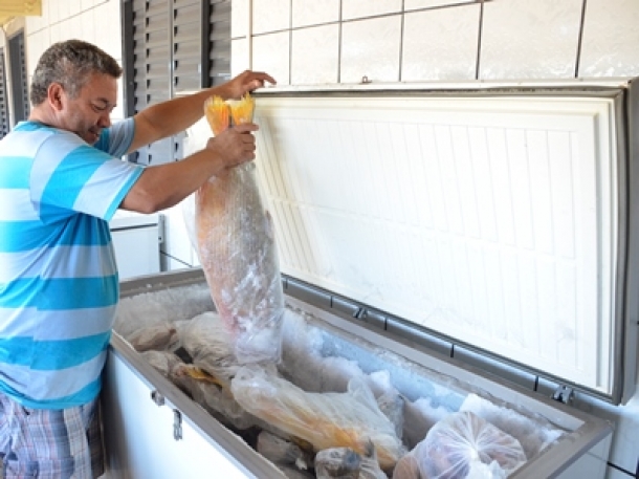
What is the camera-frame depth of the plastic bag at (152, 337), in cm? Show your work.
Edges: (128, 341), (176, 330)
Physical span parallel to the image plane ≈ 13.9 cm
Apparent span = √((176 - 128)² + (341 - 330)²) = 49 px
Focal length ≈ 530 px
Depth = focal length · physical span / apparent span = 530 · 13.9 / 49 = 150.3 cm
